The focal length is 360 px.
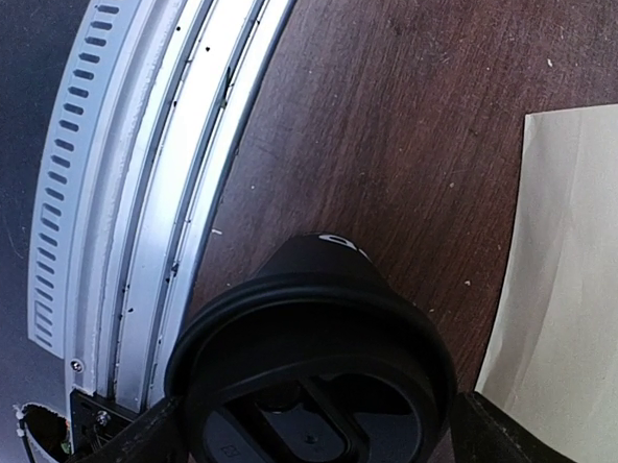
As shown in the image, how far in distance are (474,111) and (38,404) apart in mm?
418

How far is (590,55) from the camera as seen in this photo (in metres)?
0.16

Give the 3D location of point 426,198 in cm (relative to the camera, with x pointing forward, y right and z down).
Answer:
(18.9, 6.5, -1.8)

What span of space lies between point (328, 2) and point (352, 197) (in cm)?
11.0

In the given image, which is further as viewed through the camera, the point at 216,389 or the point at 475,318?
the point at 475,318

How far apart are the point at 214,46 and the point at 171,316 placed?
16.4 centimetres

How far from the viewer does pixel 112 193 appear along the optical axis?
0.626 ft

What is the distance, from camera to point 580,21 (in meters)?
0.16

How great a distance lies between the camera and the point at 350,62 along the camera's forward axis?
174 millimetres

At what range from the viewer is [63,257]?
200mm

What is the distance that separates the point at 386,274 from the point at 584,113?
0.14 meters

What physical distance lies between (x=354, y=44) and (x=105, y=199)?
0.17 m

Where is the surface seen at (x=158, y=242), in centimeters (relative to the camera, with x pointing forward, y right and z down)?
(19.8, -9.0, 0.7)

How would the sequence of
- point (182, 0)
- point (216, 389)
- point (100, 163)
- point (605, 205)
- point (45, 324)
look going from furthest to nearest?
point (45, 324) → point (100, 163) → point (182, 0) → point (605, 205) → point (216, 389)

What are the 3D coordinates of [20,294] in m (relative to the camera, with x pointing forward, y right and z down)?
(0.209, -0.224, 0.049)

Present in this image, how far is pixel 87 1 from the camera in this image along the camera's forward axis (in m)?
0.16

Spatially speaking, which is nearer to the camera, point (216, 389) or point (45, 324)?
point (216, 389)

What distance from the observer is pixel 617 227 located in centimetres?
9.9

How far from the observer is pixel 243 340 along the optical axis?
0.09 meters

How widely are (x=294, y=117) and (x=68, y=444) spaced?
0.36m

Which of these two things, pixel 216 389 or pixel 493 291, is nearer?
pixel 216 389

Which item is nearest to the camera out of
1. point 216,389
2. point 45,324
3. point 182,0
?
point 216,389

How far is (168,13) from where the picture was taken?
0.17 m
